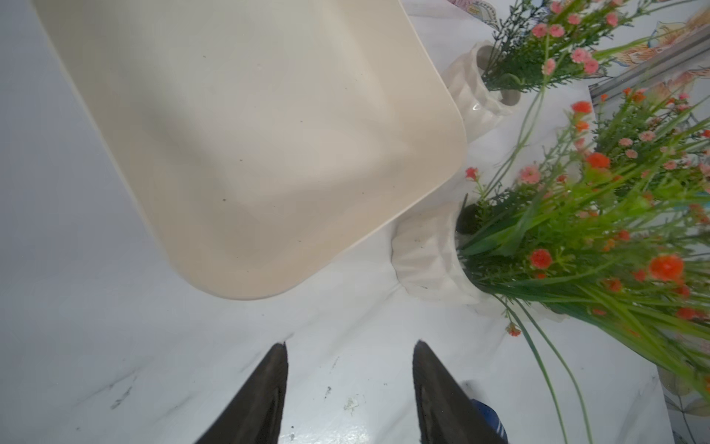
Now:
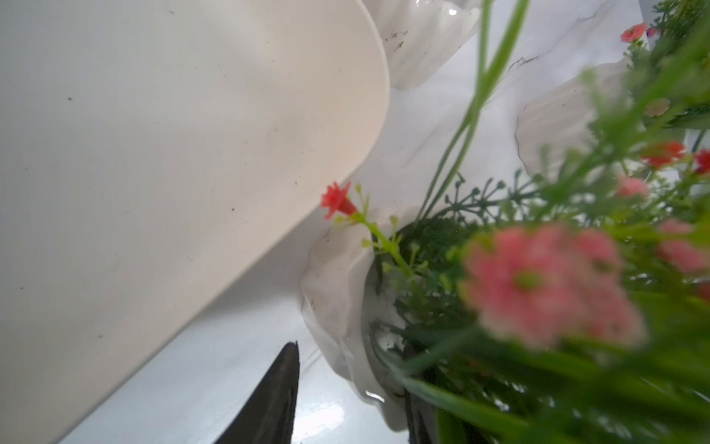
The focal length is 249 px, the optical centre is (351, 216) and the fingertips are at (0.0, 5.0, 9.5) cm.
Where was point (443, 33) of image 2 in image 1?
[483, 124]
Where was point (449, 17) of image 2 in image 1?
[488, 117]
